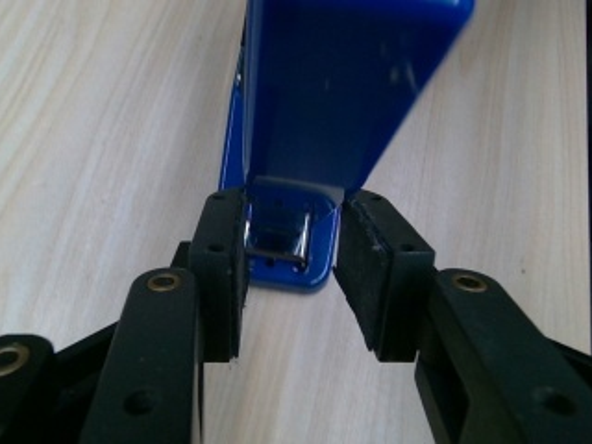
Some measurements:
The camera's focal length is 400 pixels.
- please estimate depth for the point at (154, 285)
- 7.0 cm
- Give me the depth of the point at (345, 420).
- 15.1 cm
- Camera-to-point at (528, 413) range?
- 4.8 cm
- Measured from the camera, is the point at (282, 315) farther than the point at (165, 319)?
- yes
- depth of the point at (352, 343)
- 16.0 cm
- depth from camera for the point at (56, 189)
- 16.4 cm
